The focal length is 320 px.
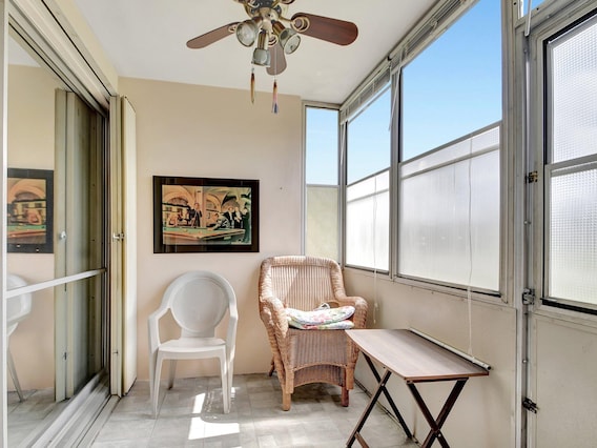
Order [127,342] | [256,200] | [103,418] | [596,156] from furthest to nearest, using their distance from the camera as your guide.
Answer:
[256,200] > [127,342] > [103,418] > [596,156]

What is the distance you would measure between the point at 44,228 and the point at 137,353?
157 cm

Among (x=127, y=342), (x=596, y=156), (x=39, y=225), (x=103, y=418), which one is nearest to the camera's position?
(x=596, y=156)

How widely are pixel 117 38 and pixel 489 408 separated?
3.11m

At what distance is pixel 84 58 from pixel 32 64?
469 mm

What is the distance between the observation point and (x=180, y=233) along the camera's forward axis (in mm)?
2875

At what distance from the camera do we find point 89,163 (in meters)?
2.34

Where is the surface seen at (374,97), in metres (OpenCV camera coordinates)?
(0.64, -1.07, 2.72)

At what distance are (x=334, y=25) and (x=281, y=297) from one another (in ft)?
6.98

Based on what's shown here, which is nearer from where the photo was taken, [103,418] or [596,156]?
[596,156]

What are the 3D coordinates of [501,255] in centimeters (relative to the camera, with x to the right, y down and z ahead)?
(91, 14, 146)

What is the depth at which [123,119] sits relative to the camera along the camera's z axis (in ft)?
8.19

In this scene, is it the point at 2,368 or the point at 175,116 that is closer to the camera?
the point at 2,368

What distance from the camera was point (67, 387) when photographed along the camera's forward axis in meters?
1.99

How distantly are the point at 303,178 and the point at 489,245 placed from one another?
1954 millimetres

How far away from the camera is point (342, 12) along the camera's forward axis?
6.44ft

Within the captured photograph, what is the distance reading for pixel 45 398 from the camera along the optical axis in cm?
175

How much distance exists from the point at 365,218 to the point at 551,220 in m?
1.62

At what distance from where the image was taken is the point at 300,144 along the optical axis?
10.5 feet

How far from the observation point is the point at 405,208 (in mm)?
2247

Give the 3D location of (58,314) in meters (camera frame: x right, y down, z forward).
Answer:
(-1.46, 0.55, 1.88)

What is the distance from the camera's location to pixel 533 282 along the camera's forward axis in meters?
1.34

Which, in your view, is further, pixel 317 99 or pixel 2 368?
pixel 317 99
